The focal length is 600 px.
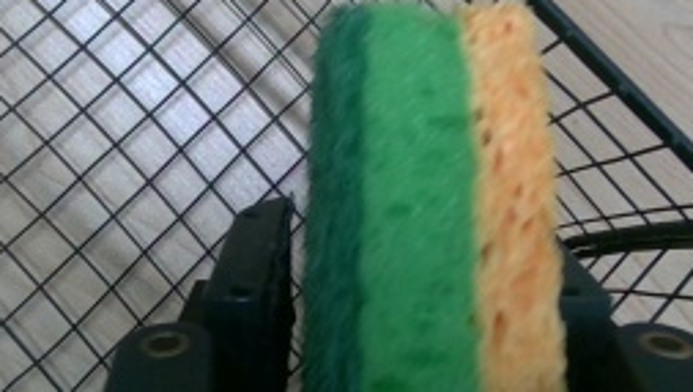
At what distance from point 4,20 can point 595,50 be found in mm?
150

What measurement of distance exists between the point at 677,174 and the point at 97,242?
16.7 cm

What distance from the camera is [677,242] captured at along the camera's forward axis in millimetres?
120

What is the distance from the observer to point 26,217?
15.3 centimetres

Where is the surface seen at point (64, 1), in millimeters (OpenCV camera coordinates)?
(-78, -53, 162)

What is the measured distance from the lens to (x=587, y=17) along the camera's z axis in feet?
0.604

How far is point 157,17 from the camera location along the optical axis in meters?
0.165

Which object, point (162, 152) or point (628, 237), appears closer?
point (628, 237)

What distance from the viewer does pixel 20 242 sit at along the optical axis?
0.152m

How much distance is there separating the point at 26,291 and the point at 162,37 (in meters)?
0.077

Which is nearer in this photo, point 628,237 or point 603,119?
point 628,237

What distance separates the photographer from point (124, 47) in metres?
0.163

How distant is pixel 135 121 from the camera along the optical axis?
0.526 feet

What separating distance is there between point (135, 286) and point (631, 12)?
0.167m

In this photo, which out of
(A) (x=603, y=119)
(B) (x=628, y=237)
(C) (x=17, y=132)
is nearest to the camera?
(B) (x=628, y=237)

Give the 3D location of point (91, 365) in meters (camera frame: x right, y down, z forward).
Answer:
(-0.065, 0.044, 0.150)

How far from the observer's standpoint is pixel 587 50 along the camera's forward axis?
0.324 ft

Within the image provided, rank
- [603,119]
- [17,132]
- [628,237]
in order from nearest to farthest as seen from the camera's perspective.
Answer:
[628,237], [17,132], [603,119]

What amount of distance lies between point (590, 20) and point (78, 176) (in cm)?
15.6

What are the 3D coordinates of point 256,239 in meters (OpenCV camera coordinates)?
(-0.014, 0.007, 0.090)

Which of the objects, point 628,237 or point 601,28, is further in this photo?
point 601,28

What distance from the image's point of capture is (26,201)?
15.3 cm
